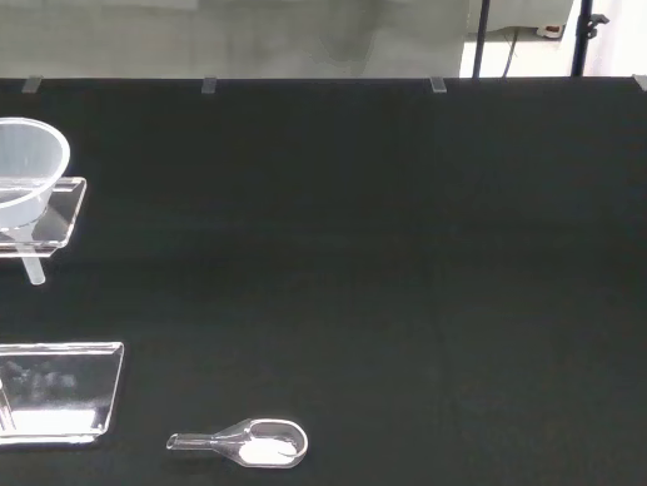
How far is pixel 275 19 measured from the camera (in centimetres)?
143.1

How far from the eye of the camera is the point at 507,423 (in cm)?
60.9

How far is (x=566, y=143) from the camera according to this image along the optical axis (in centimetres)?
93.4

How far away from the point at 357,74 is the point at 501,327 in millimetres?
919

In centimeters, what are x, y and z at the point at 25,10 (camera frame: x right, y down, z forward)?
(-54.0, -42.2, 139.4)

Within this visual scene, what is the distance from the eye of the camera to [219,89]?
1.012m

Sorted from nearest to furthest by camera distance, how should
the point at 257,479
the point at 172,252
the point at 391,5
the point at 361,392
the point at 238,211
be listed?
the point at 257,479, the point at 361,392, the point at 172,252, the point at 238,211, the point at 391,5

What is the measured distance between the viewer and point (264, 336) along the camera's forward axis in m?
0.674

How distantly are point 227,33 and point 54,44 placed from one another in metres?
0.325

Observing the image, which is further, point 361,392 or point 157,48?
point 157,48

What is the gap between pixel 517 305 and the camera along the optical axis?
2.345ft

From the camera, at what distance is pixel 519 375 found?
2.129 feet

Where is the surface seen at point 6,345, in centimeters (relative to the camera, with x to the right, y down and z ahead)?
(-27.3, 8.8, 65.6)

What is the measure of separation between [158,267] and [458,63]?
0.940 meters

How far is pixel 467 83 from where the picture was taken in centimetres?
104.3

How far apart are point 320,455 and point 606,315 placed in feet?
1.001

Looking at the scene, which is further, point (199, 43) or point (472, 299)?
point (199, 43)

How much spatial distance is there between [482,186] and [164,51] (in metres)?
0.829

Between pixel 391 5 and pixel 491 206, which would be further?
pixel 391 5

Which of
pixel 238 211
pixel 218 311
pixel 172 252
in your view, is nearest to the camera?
pixel 218 311

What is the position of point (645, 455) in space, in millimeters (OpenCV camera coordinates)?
(244, 162, 591)

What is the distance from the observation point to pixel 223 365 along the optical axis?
64.5 centimetres

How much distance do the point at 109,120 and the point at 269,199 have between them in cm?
25.8
